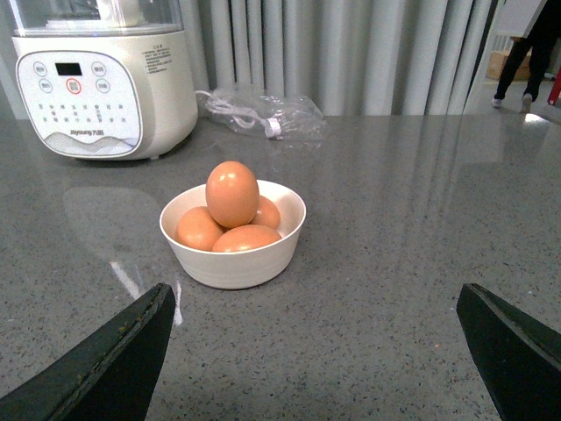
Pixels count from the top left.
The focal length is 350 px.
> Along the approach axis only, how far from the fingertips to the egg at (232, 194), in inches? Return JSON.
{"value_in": 6.4}
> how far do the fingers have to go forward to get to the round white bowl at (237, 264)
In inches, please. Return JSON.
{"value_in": 4.8}
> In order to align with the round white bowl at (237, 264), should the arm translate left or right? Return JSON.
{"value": "left"}
